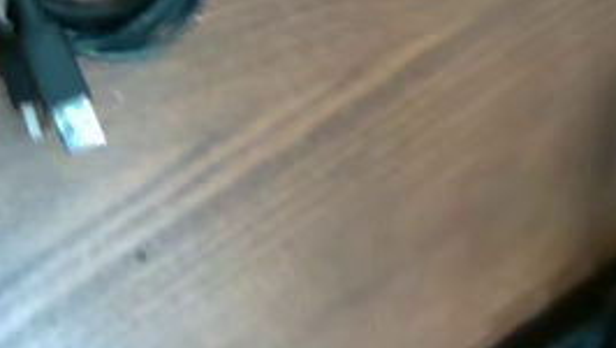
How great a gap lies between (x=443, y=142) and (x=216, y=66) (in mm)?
137

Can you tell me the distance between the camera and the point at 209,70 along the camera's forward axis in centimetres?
29.8

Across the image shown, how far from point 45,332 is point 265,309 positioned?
0.101m

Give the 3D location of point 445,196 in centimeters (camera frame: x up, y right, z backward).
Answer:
(-1.1, 7.2, -39.6)

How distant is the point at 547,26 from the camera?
15.80 inches

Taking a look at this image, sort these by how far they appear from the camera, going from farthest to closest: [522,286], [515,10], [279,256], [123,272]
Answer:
[522,286] > [515,10] > [279,256] > [123,272]

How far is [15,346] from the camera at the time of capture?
0.287 meters

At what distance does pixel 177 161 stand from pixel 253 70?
4.9 centimetres

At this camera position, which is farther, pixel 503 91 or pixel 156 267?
pixel 503 91

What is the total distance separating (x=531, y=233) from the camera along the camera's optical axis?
447 millimetres

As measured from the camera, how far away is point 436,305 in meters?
0.419

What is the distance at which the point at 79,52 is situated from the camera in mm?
241

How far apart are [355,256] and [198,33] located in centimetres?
14.1

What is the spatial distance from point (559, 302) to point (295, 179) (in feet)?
0.777

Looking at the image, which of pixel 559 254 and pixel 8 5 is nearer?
pixel 8 5

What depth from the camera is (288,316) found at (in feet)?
1.185

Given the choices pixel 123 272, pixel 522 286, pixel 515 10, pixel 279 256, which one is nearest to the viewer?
pixel 123 272

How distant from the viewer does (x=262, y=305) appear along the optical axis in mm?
349

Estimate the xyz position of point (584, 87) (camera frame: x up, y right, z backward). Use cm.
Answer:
(5.0, 15.9, -43.4)

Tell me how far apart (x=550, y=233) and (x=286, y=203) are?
0.197 m

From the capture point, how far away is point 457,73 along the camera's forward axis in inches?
14.73

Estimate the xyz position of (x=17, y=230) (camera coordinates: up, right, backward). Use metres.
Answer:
(-0.021, -0.107, -0.274)

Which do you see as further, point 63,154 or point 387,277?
point 387,277
